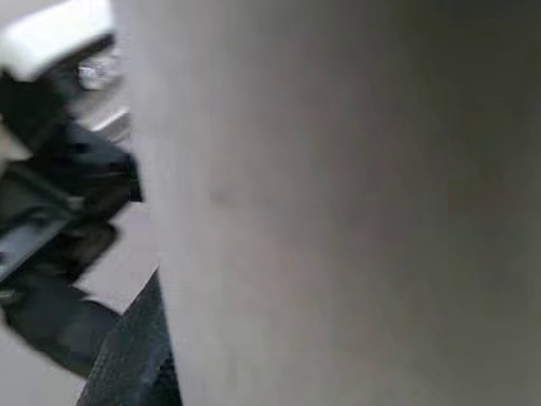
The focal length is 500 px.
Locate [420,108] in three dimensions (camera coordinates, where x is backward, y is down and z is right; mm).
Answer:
(-44, -8, 13)

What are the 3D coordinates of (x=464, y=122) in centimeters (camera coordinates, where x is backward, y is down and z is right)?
(-4.4, -0.7, 1.7)

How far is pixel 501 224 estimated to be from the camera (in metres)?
0.048

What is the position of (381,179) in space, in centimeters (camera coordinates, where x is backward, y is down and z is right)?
(-4.7, -0.2, 1.1)

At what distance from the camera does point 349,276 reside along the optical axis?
0.053m

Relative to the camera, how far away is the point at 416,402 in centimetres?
5.9

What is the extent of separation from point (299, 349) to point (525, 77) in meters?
0.037

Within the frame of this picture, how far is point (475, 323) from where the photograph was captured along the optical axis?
0.175 feet

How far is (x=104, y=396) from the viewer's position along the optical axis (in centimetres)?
6.3

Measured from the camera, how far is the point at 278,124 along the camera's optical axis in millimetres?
47

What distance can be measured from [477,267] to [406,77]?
21mm

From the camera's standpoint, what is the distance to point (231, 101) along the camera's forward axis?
4.8cm

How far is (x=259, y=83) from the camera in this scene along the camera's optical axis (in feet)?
0.151

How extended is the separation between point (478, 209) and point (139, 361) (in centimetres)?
4.5

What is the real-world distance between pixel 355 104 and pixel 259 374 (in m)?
0.035

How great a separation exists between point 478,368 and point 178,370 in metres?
0.037

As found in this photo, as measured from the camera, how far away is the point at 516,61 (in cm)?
4.1
